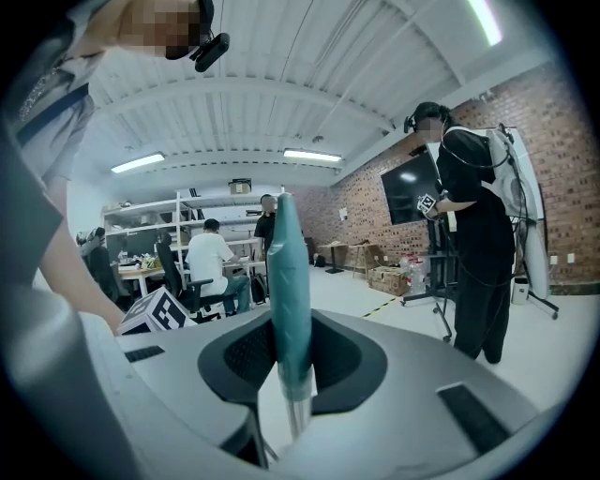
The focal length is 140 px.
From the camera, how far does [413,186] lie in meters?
1.284

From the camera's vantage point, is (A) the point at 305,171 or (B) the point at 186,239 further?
(A) the point at 305,171

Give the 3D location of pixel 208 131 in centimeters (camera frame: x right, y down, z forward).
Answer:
(-145.3, -177.7, 182.9)

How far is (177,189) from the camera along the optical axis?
8.953 ft

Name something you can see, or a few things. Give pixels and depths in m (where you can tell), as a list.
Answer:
- worktop [142, 267]
- seated person [208, 258]: 1.316 m
- ribbed white ceiling [254, 104]

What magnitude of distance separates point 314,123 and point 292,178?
1478mm

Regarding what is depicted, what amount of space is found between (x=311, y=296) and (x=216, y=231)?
5.585 feet

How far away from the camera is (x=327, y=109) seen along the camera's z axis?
1.723 m

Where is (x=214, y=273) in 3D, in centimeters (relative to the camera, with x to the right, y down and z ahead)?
(-82.3, 36.6, 130.6)

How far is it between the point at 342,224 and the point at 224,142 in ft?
10.855

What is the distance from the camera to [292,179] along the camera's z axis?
3363 millimetres

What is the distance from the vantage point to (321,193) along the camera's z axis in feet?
14.763

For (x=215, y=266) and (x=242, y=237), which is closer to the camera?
(x=215, y=266)

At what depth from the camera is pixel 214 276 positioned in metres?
1.296

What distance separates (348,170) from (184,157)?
3672mm

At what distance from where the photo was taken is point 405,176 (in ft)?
4.458

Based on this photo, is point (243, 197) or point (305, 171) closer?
point (243, 197)

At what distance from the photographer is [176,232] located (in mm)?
1989
